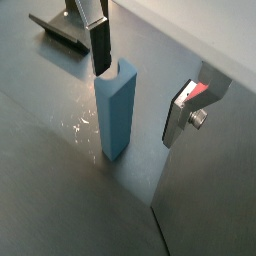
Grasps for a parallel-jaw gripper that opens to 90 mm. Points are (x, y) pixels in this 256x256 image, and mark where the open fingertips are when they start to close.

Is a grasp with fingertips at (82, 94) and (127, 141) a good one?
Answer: Yes

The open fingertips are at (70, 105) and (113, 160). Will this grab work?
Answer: No

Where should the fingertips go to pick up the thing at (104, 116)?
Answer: [[92, 132], [137, 81]]

